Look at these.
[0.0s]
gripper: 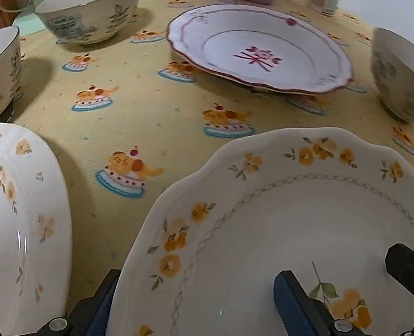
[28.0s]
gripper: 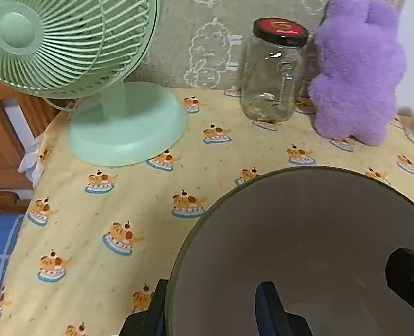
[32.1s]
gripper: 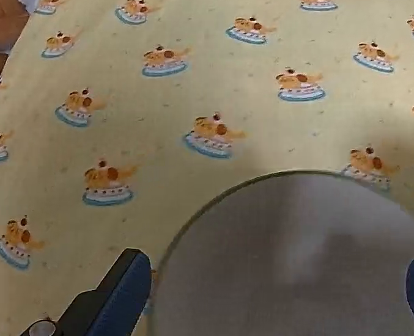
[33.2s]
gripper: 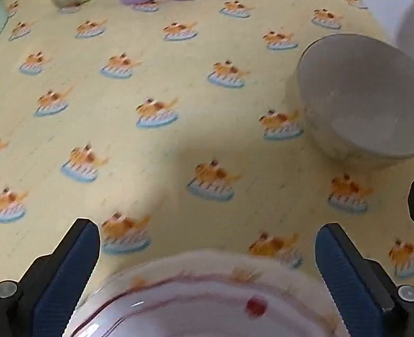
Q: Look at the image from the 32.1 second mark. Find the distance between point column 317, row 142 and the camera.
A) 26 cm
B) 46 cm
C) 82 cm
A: A)
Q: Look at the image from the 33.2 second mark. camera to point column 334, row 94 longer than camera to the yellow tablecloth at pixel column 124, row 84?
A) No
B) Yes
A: A)
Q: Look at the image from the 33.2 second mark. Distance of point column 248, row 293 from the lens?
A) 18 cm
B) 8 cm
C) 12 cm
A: A)
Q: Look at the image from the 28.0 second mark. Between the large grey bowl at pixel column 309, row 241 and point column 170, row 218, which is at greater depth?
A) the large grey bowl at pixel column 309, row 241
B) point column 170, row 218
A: B)
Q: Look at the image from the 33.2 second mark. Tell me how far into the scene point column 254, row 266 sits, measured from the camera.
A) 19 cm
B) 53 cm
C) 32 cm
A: A)
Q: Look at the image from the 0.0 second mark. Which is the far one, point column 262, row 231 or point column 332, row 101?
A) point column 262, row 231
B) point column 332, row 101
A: B)
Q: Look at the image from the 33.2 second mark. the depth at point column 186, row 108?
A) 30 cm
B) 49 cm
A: A)
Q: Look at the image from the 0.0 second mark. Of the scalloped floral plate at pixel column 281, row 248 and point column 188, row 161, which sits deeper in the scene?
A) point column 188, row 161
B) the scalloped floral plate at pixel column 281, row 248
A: A)
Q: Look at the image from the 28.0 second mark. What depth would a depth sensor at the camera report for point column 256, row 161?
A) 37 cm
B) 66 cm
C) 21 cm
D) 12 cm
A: A)
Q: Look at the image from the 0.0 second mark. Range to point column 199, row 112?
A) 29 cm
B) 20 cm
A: B)
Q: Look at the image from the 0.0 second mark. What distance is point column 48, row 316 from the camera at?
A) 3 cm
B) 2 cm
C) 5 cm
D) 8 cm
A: D)
